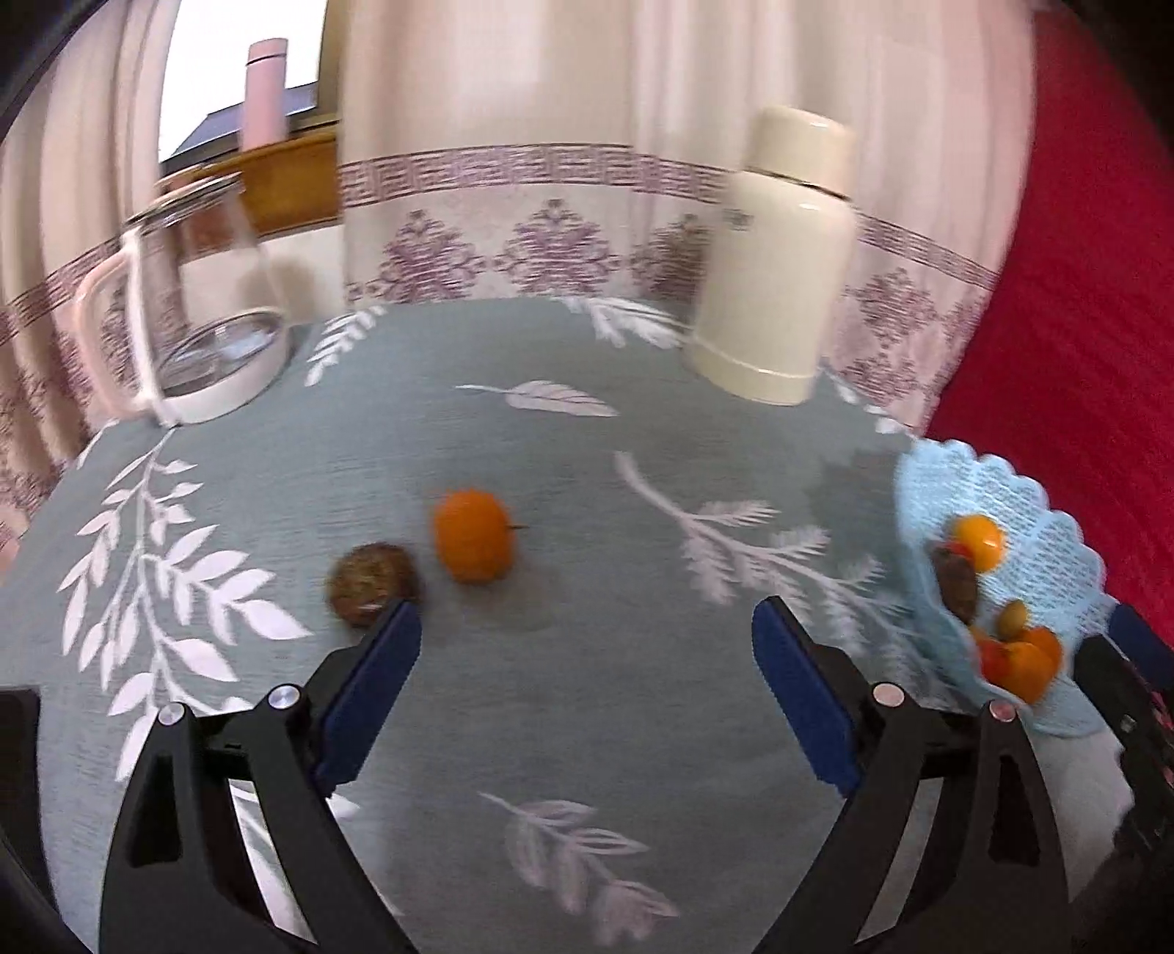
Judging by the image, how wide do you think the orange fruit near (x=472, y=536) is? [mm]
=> 37mm
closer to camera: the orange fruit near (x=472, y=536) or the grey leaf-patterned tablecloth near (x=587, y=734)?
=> the grey leaf-patterned tablecloth
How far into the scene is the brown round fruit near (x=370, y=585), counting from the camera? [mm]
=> 164mm
